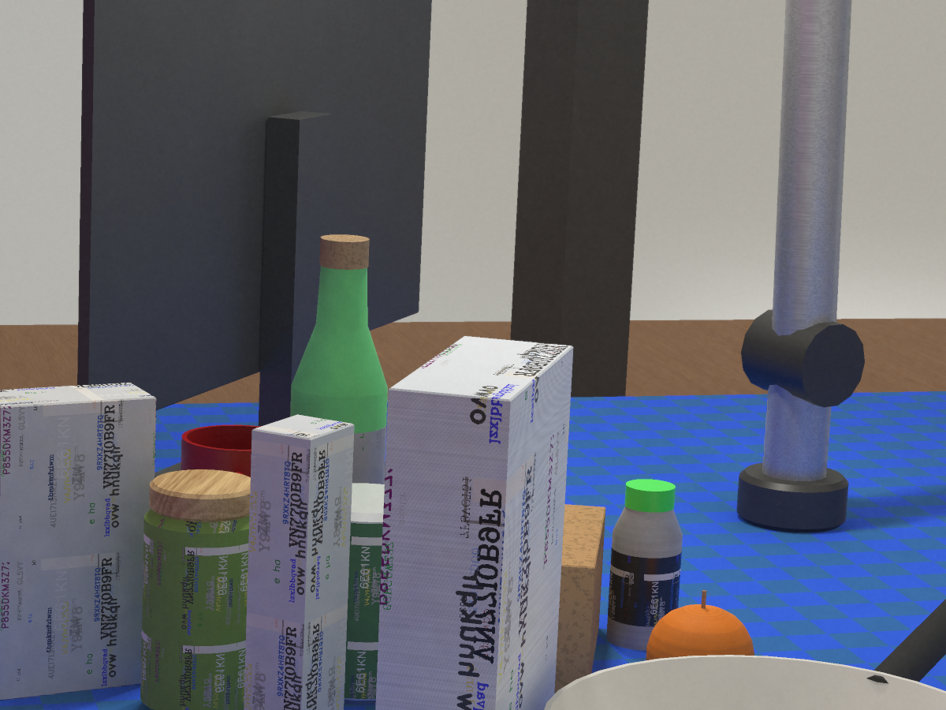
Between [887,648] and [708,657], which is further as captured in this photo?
[887,648]

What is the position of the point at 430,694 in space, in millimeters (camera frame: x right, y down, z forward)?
(-20, 163, 1195)

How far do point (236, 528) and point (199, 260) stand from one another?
0.387 metres

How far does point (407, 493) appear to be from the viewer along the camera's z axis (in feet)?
3.869

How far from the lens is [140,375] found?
1.612 metres

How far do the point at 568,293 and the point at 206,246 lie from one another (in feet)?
8.416

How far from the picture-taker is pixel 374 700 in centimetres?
137.5

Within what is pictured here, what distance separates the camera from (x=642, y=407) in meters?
2.177

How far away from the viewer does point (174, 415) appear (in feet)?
6.767

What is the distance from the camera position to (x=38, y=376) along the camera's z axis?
5248 mm

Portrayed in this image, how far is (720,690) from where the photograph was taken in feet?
4.399

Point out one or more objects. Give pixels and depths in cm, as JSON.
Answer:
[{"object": "jar", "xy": [195, 591], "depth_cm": 131.6}]

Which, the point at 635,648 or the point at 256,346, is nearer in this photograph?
the point at 635,648

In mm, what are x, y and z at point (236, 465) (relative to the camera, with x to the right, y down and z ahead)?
(-146, 68, 1535)

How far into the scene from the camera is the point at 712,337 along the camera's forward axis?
6053mm

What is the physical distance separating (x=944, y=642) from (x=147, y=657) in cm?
43.9

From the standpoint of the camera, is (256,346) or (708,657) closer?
(708,657)

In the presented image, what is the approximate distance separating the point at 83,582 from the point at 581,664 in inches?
11.09
